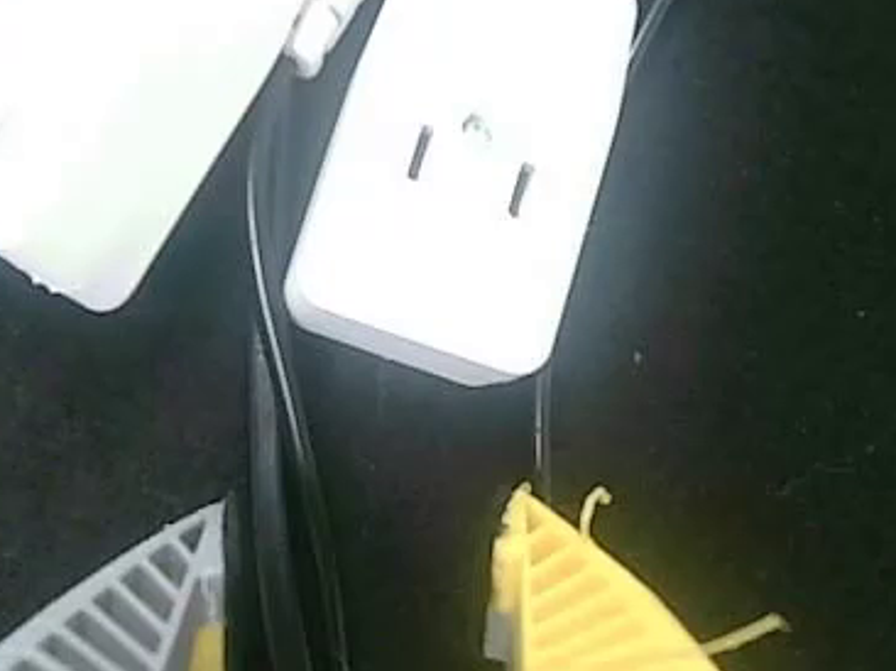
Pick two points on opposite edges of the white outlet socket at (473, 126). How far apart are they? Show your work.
Actual span ≈ 3.1 cm
Opposite edges: (350, 85), (604, 170)
Span in the image = √((604 - 350)² + (170 - 85)²) = 268 px
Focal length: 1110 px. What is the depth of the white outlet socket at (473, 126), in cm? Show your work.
Distance from the camera = focal length × actual span / span in the image = 1110 × 3.1 / 268 = 12.8 cm
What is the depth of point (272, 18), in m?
0.124
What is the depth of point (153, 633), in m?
0.110
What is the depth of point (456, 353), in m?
0.125
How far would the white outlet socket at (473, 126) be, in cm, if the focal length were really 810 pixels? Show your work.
Distance from the camera = focal length × actual span / span in the image = 810 × 3.1 / 268 = 9.4 cm
